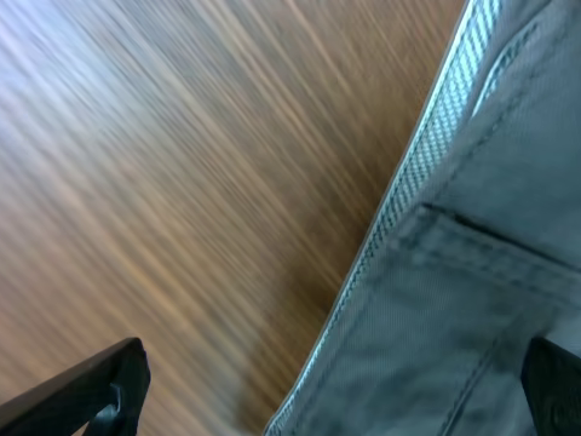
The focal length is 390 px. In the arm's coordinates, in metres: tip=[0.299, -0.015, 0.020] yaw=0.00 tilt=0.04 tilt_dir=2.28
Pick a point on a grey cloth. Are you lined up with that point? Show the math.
Grey cloth: pixel (557, 241)
Where the gripper would land: (338, 278)
Error right in the image ≈ 0.066 m
Error up in the image ≈ 0.016 m
Image right, in the arm's axes = (cos(yaw), sin(yaw)) = (cos(0.00), sin(0.00)) = (1.000, 0.000)
Image up, in the arm's axes = (-sin(yaw), cos(yaw)) = (0.000, 1.000)
Move = error right · image right + error up · image up = 0.066 · (1.000, 0.000) + 0.016 · (0.000, 1.000) = (0.066, 0.016) m
New position = tip + move = (0.299, -0.015) + (0.066, 0.016) = (0.365, 0.001) m
Length of the move = √(0.066² + 0.016²) = 0.068 m
Lined up (within 0.02 m)? 0.068 ≥ 0.02, so no
